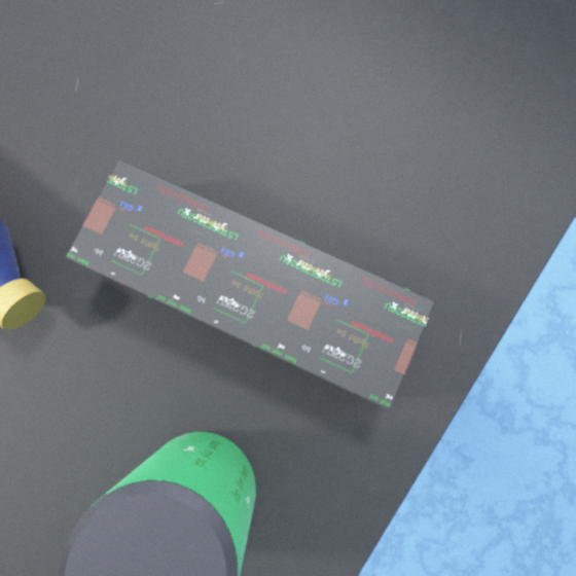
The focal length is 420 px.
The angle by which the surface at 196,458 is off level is 90 degrees.
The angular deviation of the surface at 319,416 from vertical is 90 degrees.
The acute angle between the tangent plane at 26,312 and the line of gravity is 0 degrees.
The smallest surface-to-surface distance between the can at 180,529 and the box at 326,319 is 0.06m.
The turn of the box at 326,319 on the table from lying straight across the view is 25 degrees.
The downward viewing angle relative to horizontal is 82 degrees.
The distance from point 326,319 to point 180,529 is 0.12m.
